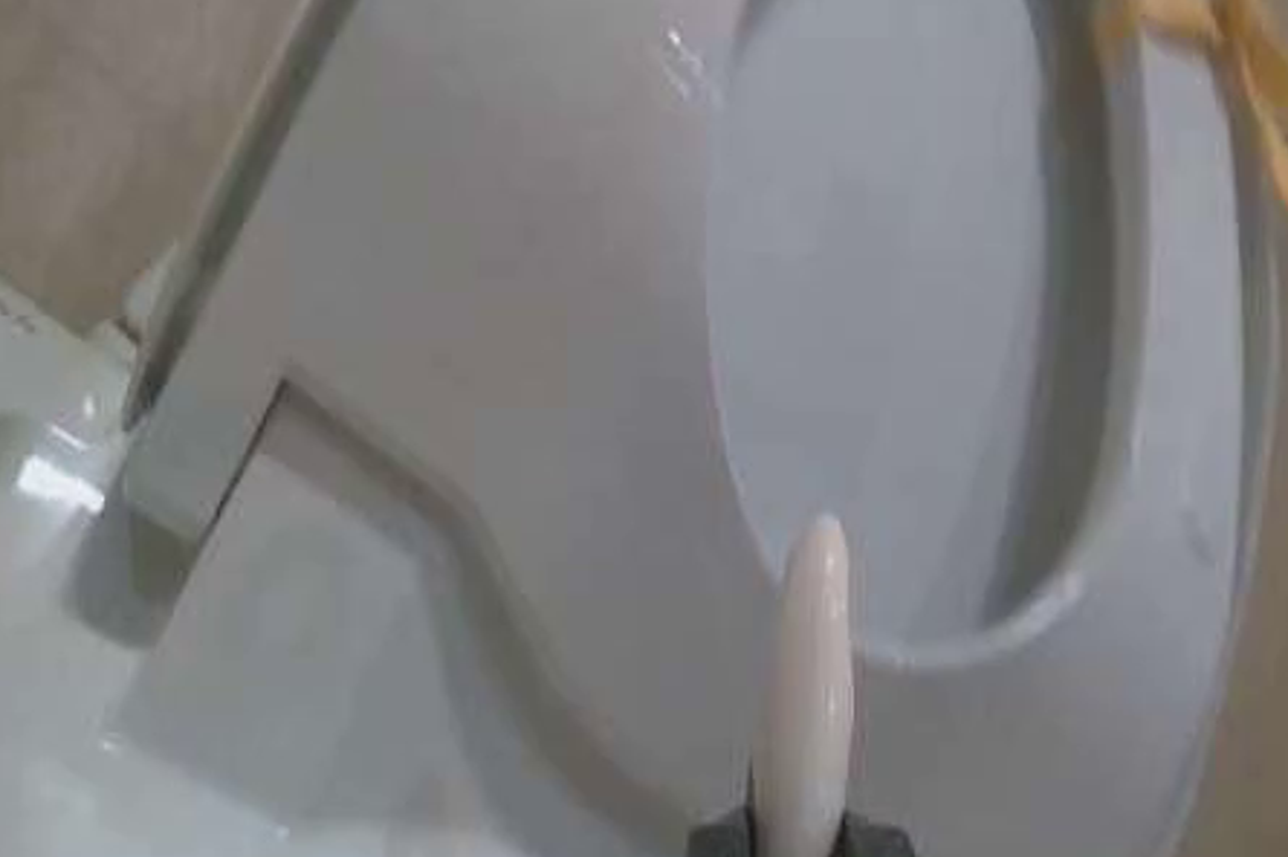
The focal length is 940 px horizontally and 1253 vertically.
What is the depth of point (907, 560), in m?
0.395
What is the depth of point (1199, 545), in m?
0.401
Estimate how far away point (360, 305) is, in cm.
25.2
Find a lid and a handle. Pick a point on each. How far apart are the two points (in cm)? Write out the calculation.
Lid: at (522, 230), depth ≈ 26.1 cm
Handle: at (814, 664), depth ≈ 19.3 cm
Offset across the image ≈ 11.5 cm
Depth offset = 26.1 − 19.3 = 6.8 cm
Total distance = √(offset across the image² + depth offset²) = √(11.5² + 6.8²) = 13.4 cm
